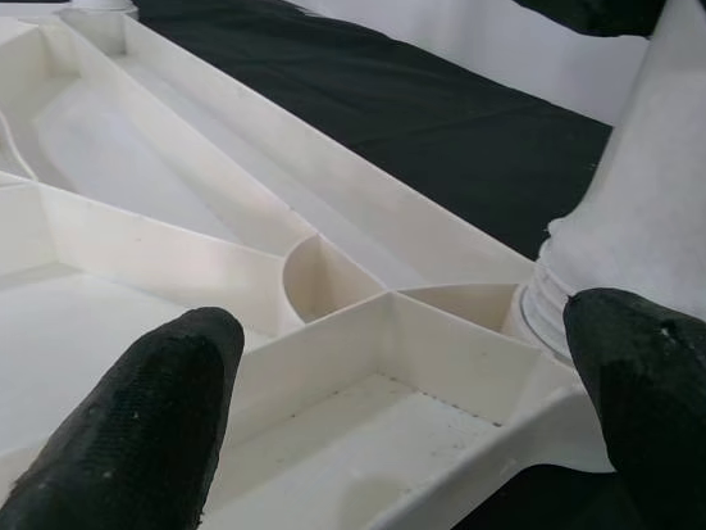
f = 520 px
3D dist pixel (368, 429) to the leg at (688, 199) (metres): 0.11
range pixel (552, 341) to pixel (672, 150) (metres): 0.07
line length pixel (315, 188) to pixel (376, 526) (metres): 0.23
